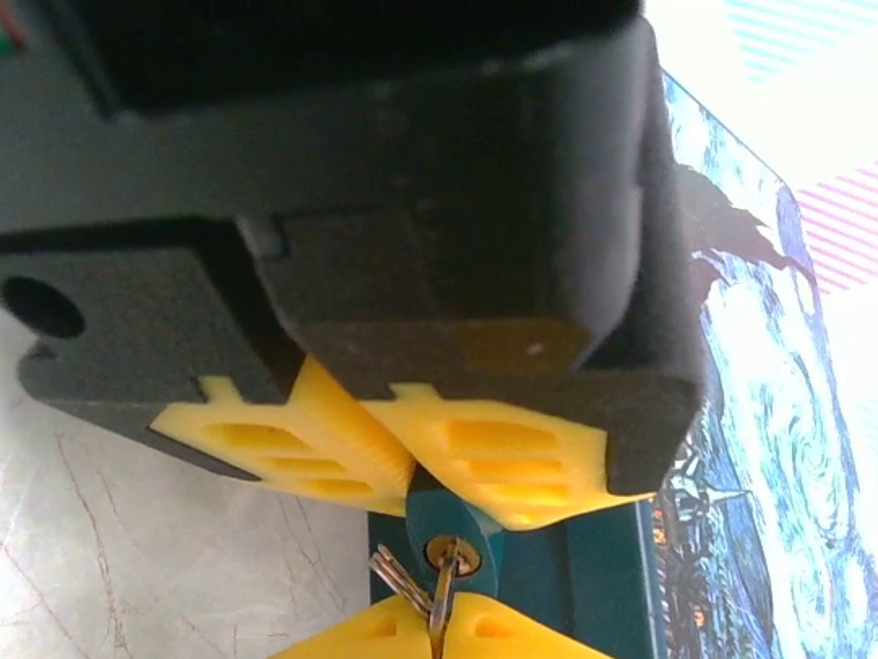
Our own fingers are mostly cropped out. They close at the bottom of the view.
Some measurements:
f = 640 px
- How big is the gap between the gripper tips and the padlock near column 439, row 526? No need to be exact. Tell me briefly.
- 2 centimetres, roughly.
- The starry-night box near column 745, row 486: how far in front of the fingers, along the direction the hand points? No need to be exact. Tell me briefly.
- 4 centimetres or so.
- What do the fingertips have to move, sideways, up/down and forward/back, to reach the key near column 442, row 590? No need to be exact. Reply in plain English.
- Looks like 0 centimetres to the right, 1 centimetre up and 0 centimetres back.
